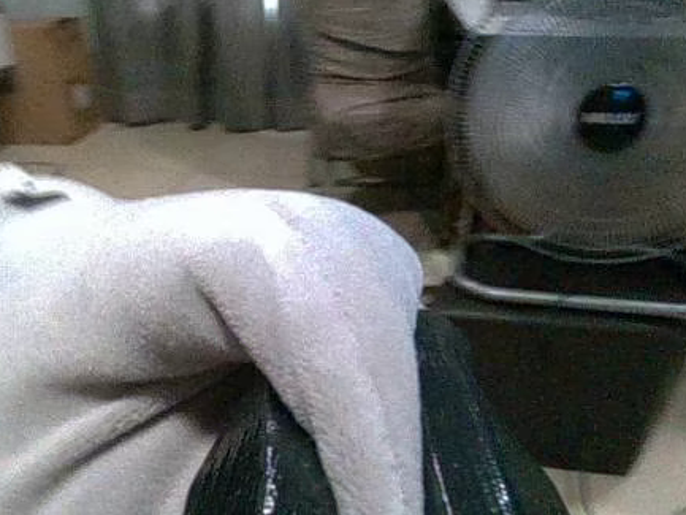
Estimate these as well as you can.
The spot at 179,425 is how far from the camera? Use a full sentence.
=> The camera is separated from the spot at 179,425 by 9.1 centimeters.
closer to camera: the spot at 160,450 or the spot at 358,465? Use a full sentence.
=> Depth-wise, of the spot at 160,450 and the spot at 358,465, the nearer is the spot at 358,465.
How far is the spot at 542,186 from where the picture was taken? Use a full sentence.
=> The range from the camera to the spot at 542,186 is 95.9 centimeters.
